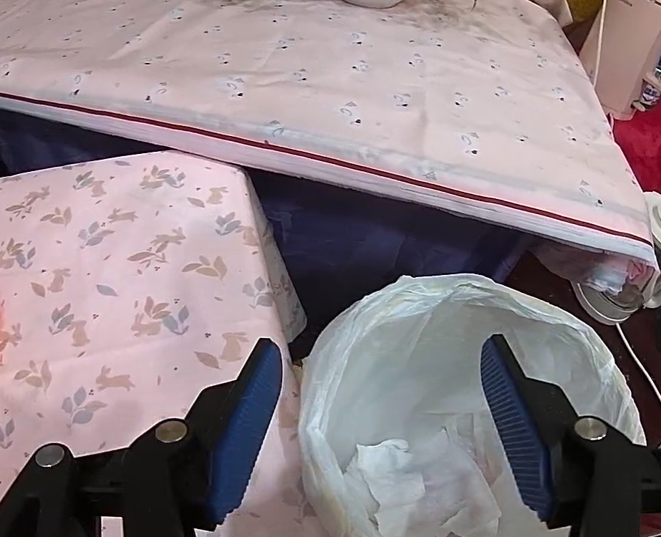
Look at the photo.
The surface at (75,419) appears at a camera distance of 25.3 cm.
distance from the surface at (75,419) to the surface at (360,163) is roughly 31.8 cm
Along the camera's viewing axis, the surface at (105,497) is 7.0 cm out.
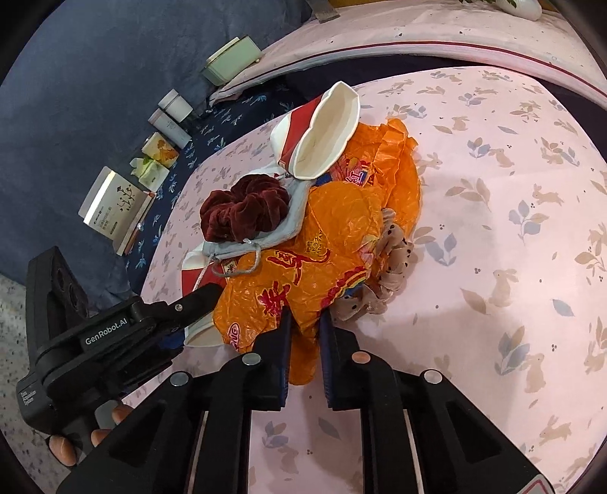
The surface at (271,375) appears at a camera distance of 7.3 cm.
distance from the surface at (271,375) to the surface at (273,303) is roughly 5.0 cm
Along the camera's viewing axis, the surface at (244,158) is 32.9 cm out.
